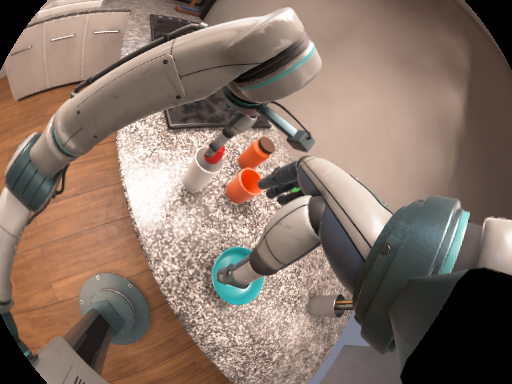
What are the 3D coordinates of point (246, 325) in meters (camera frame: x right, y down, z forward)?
(-0.029, 0.408, 0.410)

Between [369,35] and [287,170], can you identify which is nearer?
[287,170]

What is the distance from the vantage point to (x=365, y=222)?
54mm

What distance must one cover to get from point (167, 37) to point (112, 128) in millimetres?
94

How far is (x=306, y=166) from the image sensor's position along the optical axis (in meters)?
0.108

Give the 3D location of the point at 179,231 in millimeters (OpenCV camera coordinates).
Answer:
(-205, 106, 419)

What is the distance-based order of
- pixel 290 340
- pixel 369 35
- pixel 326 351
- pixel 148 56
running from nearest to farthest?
pixel 148 56, pixel 290 340, pixel 326 351, pixel 369 35

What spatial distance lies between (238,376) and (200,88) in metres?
0.682

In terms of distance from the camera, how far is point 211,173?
15.22 inches

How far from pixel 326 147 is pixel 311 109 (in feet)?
0.931

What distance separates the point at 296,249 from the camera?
0.270ft

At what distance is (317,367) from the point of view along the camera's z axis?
0.459 m

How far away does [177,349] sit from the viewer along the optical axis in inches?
31.44

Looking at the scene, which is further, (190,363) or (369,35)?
(190,363)

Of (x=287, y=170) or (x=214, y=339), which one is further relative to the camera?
(x=214, y=339)

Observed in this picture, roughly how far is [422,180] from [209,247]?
3.663 feet

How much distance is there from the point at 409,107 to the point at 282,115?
90.3 centimetres

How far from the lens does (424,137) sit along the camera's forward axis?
0.577m

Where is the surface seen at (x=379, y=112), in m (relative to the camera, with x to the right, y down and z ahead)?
(0.716, -0.461, 0.733)

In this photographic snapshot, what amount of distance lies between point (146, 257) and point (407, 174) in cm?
122.6

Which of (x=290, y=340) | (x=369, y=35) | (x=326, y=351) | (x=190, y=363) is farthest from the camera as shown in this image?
(x=190, y=363)

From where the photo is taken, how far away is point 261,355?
0.381 m

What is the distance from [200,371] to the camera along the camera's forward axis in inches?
30.63
